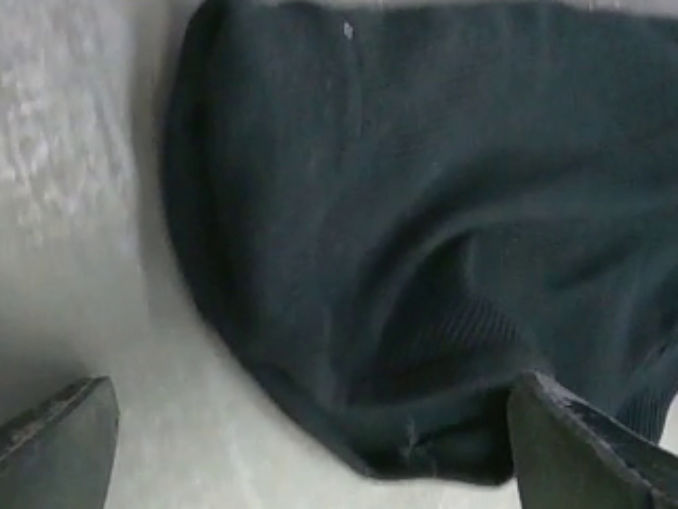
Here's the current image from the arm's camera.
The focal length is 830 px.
Prompt: Could you tell me how far to the left or right the black fabric located at (427, 203) is from the fingers?
Response: right 2.8 centimetres

Prompt: how far do the fingers have to go forward to get to the black fabric located at (427, 203)
Response: 5.7 centimetres

